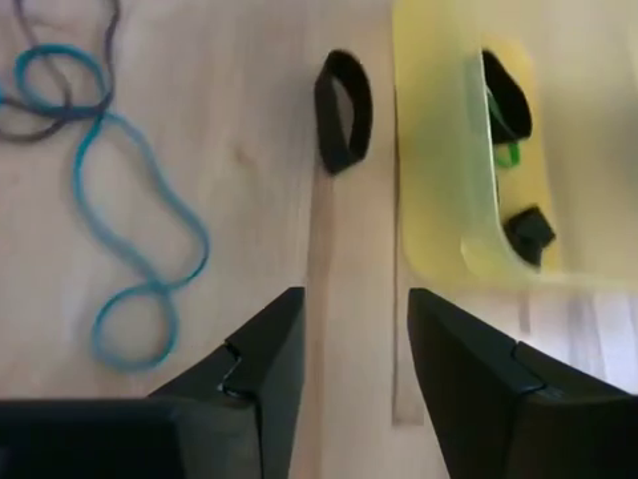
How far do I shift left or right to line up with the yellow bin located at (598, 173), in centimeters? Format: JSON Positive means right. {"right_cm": 14.3}
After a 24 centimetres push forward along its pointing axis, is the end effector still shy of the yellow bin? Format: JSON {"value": false}
